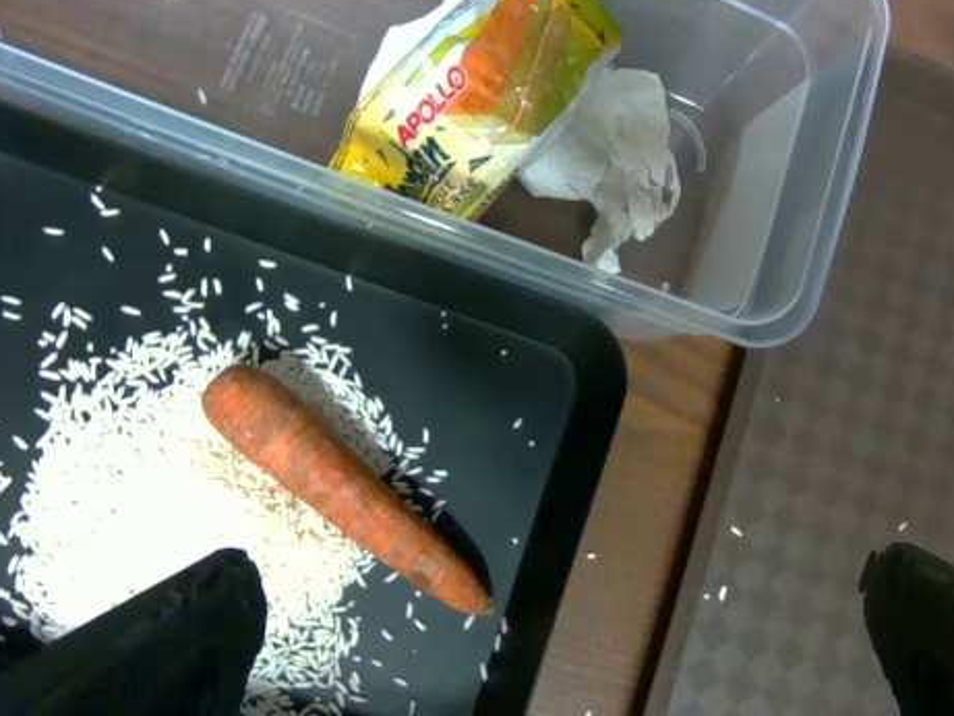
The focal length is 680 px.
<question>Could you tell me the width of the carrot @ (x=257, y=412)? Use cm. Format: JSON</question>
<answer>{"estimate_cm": 2.2}</answer>
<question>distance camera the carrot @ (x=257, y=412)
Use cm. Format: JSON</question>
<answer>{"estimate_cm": 22.6}</answer>
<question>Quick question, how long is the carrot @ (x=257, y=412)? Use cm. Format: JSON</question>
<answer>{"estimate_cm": 12.6}</answer>
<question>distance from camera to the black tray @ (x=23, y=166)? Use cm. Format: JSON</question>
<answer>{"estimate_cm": 24.7}</answer>
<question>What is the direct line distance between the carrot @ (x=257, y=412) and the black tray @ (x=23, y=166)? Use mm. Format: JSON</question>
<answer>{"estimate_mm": 134}</answer>
